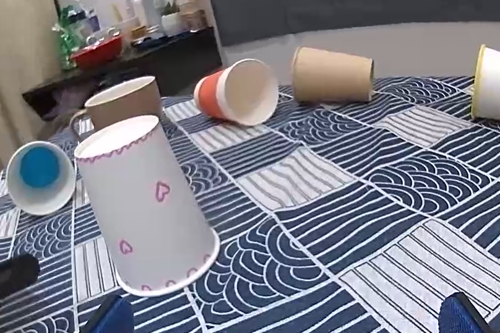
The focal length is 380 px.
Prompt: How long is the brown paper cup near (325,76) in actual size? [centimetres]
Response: 9.1 cm

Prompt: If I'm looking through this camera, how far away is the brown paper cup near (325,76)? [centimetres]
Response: 41.4 cm

